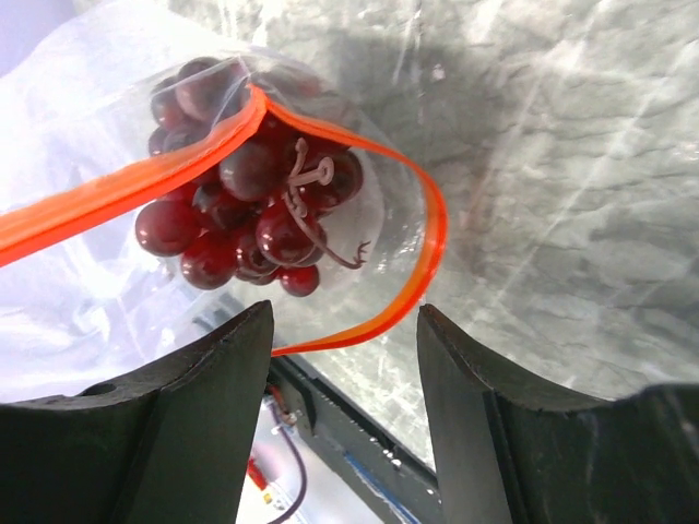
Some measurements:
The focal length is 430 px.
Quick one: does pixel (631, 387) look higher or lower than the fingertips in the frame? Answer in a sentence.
In the frame, pixel (631, 387) appears lower than the fingertips.

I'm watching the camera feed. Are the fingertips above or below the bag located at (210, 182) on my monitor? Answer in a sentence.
The fingertips appear below the bag located at (210, 182) in the picture.

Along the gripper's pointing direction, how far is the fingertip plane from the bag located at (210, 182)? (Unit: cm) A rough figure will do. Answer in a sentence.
In the pointing direction, the distance still to close between the jaws and the bag located at (210, 182) is 4 centimeters.

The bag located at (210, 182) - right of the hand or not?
No.

